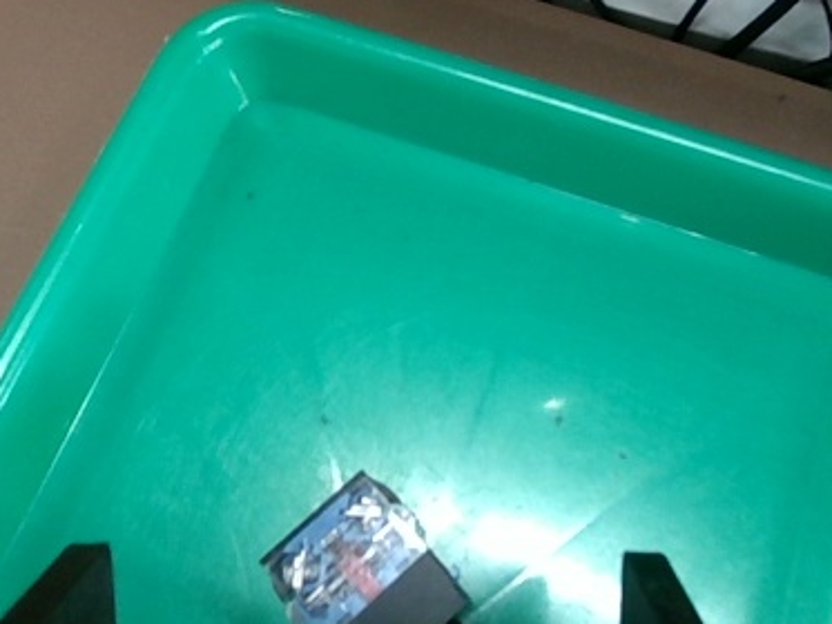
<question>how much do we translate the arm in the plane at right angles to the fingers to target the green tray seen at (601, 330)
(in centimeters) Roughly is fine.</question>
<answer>6 cm right and 3 cm up.</answer>
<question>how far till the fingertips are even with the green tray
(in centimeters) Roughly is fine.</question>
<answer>That'd be 9 cm.</answer>
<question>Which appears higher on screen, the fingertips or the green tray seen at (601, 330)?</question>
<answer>The green tray seen at (601, 330) is higher in the 2D image.</answer>
